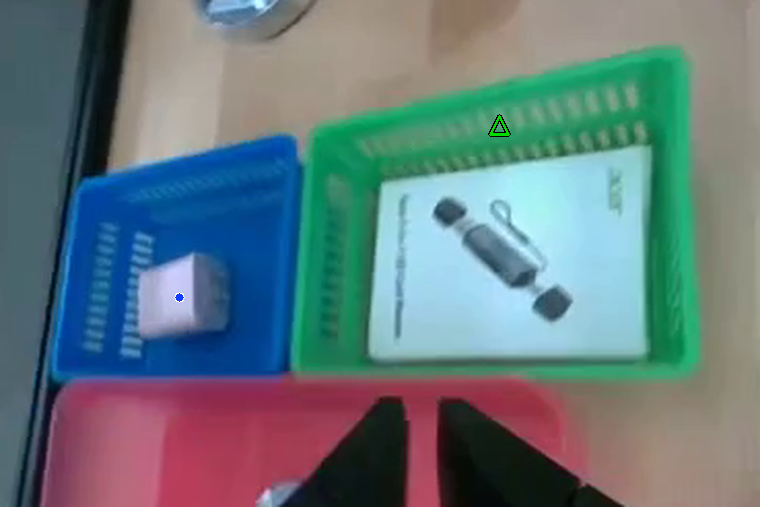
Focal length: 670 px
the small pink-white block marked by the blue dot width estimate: 52 millimetres
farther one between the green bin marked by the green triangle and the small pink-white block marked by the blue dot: the small pink-white block
